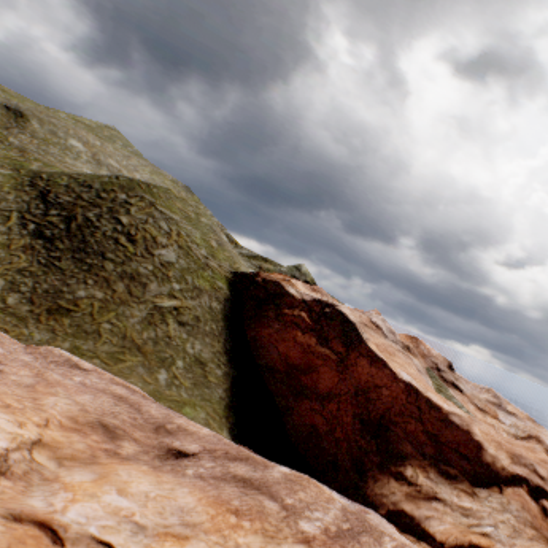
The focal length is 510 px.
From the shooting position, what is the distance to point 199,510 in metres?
17.1

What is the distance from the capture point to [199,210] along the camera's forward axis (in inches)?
1807

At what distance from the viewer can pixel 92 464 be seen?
18.5 m

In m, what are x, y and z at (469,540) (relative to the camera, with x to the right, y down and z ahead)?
(10.51, 14.48, 24.43)

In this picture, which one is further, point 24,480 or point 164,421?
point 164,421

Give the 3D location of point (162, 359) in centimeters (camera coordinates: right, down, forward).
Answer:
(-621, 525, 3076)

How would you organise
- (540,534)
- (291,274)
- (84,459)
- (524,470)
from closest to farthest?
1. (84,459)
2. (540,534)
3. (524,470)
4. (291,274)

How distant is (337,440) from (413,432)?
5.39 metres

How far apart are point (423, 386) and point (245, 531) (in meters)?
20.4

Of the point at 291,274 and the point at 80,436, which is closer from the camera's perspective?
the point at 80,436

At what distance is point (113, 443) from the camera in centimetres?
1980

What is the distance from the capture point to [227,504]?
17.5 metres

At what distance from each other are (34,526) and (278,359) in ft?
72.4

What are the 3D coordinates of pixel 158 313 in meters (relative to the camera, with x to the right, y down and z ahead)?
(-6.90, 2.78, 33.40)

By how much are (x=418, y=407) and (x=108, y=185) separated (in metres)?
28.2

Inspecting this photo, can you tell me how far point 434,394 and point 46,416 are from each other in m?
23.3

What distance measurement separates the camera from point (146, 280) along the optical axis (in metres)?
34.7

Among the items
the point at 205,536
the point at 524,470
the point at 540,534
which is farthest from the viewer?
the point at 524,470

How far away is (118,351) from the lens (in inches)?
1153

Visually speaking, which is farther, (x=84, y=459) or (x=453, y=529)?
(x=453, y=529)

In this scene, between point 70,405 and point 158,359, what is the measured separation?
32.5 feet

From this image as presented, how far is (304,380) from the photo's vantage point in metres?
34.5

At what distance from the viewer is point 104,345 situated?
29215 millimetres
